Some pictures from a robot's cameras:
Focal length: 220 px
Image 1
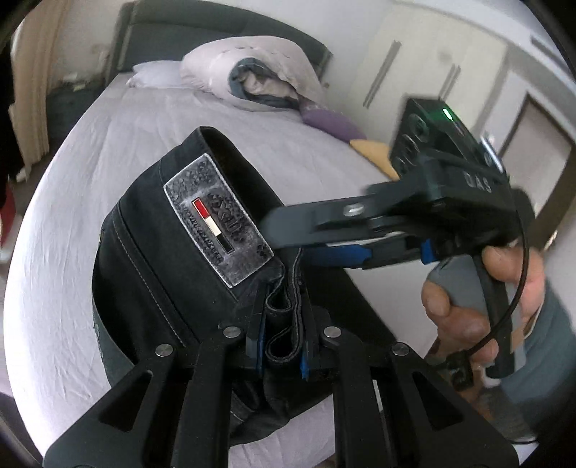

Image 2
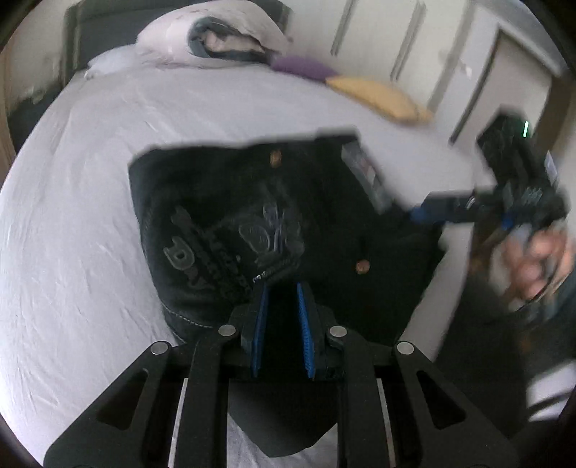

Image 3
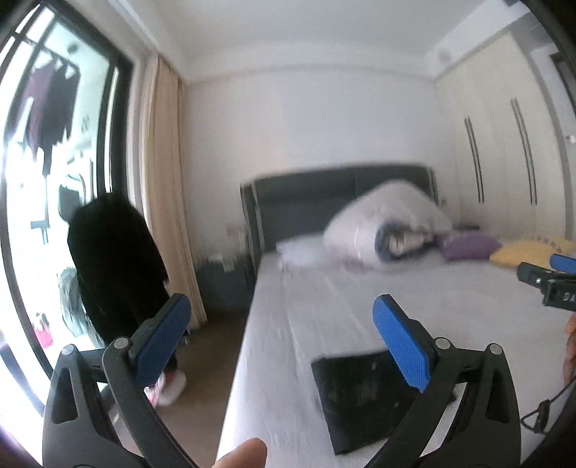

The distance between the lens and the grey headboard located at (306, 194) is 206.8 cm.
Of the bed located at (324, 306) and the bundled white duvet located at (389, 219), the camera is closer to the bed.
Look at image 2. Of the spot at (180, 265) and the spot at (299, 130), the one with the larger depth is the spot at (299, 130).
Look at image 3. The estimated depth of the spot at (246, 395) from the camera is 37.0 cm.
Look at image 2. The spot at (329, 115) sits 47.5 cm from the camera.
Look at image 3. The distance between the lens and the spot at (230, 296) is 183.7 cm.
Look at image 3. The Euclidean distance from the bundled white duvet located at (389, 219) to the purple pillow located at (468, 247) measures 49.3 cm.
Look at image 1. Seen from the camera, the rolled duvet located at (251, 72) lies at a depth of 78.5 cm.
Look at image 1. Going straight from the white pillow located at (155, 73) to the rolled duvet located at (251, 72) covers 78.6 cm.
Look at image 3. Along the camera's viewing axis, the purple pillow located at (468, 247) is 88.2 cm out.
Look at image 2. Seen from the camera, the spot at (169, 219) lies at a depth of 13.1 cm.
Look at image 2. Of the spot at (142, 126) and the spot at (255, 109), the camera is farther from the spot at (255, 109).
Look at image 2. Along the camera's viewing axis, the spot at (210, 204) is 15.1 cm out.
